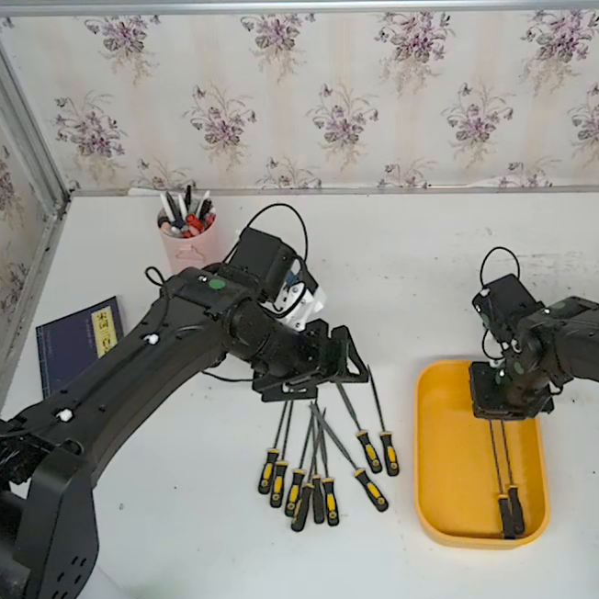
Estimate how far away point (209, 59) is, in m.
1.07
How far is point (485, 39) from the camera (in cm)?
105.5
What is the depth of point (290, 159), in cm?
121.9
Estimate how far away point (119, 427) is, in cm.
50.0
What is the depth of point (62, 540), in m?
0.44
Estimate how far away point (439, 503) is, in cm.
86.1
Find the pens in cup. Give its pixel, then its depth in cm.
(179, 217), 106.3 cm
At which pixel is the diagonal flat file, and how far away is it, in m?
(374, 492), 0.872 m
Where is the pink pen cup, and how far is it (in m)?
(183, 254), 1.038 m
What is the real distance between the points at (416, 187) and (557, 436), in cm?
54.5
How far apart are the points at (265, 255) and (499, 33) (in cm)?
59.8
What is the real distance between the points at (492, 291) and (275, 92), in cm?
54.2
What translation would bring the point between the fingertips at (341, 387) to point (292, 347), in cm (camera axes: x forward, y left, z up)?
-8.7, 5.1, 6.0
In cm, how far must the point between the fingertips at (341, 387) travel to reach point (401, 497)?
18.0
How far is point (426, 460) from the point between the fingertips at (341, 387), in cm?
18.2
